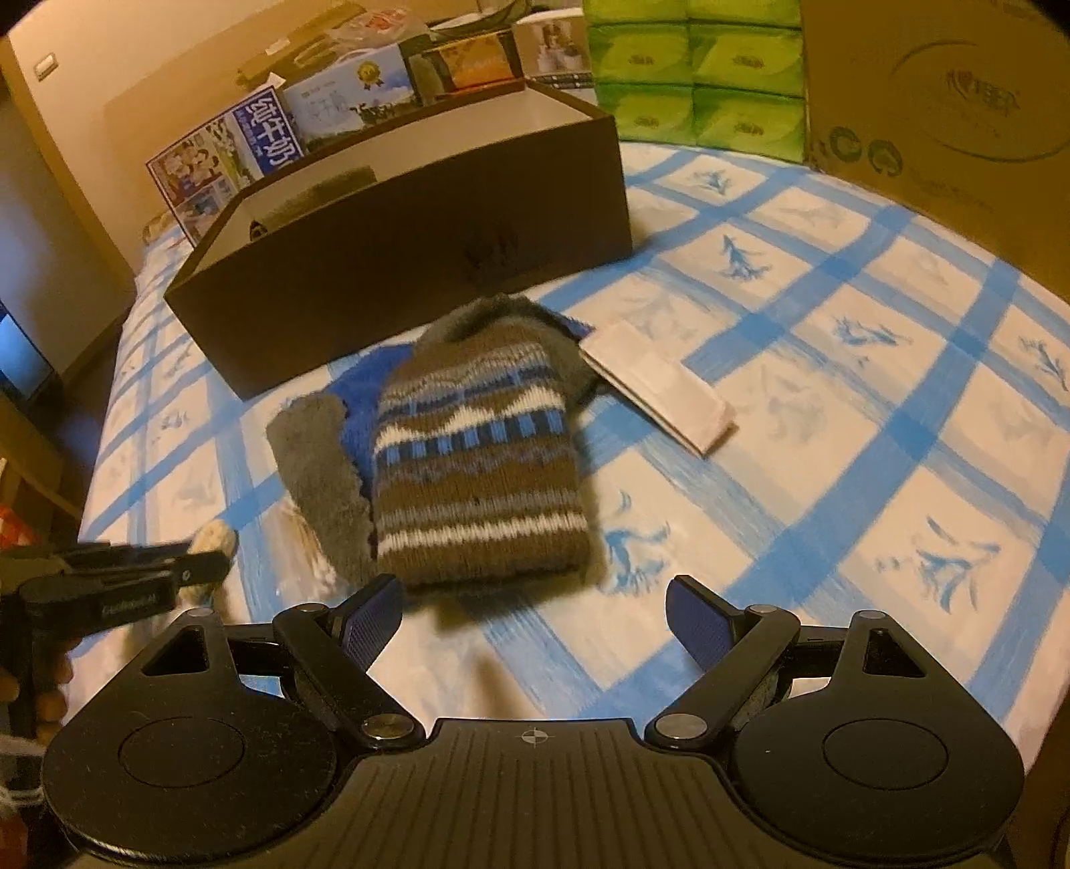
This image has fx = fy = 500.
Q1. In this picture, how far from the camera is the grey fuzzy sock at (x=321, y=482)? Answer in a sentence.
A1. The depth of the grey fuzzy sock at (x=321, y=482) is 23.0cm.

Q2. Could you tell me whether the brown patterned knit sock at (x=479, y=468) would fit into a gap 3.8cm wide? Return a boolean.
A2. False

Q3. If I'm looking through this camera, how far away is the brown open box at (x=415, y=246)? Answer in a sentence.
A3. The distance from the camera to the brown open box at (x=415, y=246) is 31.1cm.

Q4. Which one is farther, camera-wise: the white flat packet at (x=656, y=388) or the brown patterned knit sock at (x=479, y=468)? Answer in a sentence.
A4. Of the white flat packet at (x=656, y=388) and the brown patterned knit sock at (x=479, y=468), the one sitting further away is the white flat packet.

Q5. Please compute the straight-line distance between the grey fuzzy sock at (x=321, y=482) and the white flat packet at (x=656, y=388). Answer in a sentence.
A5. Going straight from the grey fuzzy sock at (x=321, y=482) to the white flat packet at (x=656, y=388) covers 17.5cm.

